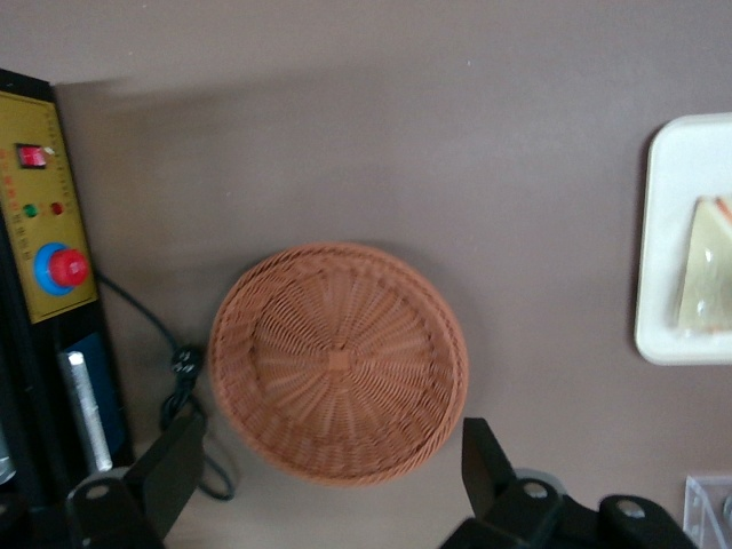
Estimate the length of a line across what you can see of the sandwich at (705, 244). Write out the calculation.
Physical span ≈ 15.2 cm
Endpoints: (705, 197), (705, 333)
Apparent span = 333 − 197 = 136 px
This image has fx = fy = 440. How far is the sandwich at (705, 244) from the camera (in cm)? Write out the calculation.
Depth = focal length × physical span / apparent span = 440 × 15.2 / 136 = 49.2 cm
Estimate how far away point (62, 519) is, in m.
0.10
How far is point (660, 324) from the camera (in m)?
0.50
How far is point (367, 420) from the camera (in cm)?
55.1
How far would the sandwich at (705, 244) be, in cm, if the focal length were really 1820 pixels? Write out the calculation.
Depth = focal length × physical span / apparent span = 1820 × 15.2 / 136 = 203.4 cm
